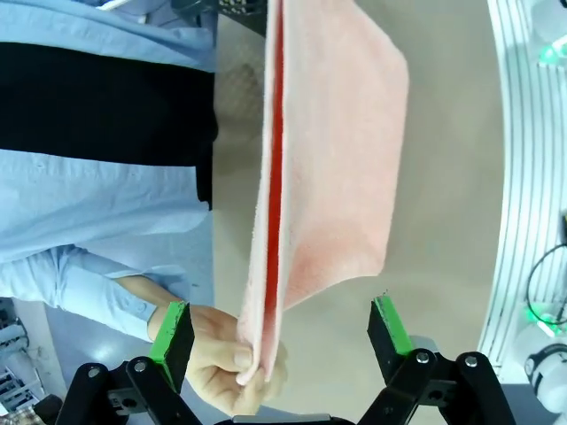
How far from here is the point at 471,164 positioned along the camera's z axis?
51.1 cm

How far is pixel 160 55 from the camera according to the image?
0.499 meters

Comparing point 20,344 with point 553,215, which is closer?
point 553,215

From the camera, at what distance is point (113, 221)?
1.602 feet

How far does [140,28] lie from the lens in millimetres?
447

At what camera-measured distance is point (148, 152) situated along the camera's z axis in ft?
1.742

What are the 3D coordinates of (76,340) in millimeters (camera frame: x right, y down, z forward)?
(-1901, 1133, 2393)

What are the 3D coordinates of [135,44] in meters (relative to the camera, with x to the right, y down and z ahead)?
(-0.247, -0.291, 0.445)

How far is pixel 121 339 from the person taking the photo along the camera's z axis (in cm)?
213.0

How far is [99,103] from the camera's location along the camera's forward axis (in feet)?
1.393

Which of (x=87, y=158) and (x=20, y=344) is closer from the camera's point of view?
(x=87, y=158)

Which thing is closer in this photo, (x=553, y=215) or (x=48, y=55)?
(x=48, y=55)

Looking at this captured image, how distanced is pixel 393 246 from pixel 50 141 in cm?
60.5

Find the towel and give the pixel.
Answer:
(327, 151)

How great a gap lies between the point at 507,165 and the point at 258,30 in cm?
60.5

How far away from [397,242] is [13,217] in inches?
25.06

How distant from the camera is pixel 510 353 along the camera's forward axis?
631 mm

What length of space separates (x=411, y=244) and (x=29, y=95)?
679 mm
